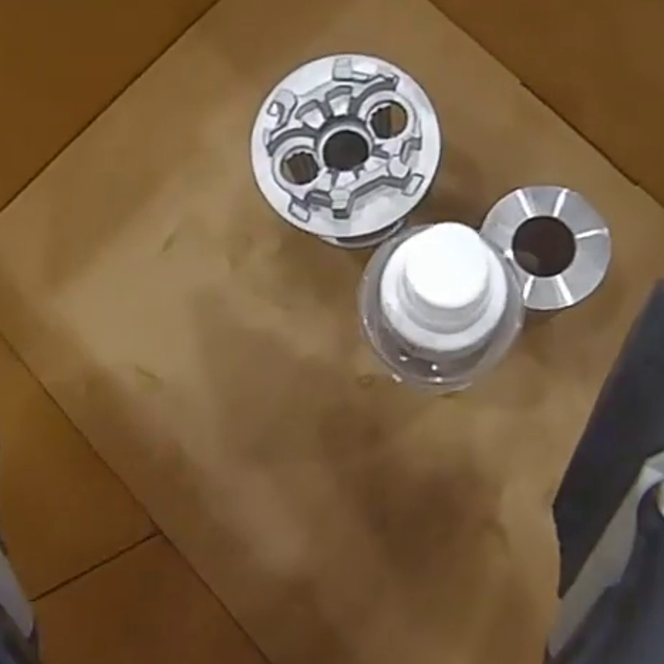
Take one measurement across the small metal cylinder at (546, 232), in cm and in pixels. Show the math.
Actual size ≈ 3.8 cm
Endpoints: (520, 189), (585, 297)
Apparent size = √((585 - 520)² + (297 - 189)²) = 126 px
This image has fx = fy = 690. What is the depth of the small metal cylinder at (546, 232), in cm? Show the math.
Depth = focal length · actual size / apparent size = 690 · 3.8 / 126 = 20.8 cm
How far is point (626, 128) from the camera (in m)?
0.238
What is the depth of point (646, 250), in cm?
25.8
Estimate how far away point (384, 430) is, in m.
0.259
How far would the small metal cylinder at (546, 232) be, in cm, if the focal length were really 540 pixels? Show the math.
Depth = focal length · actual size / apparent size = 540 · 3.8 / 126 = 16.3 cm
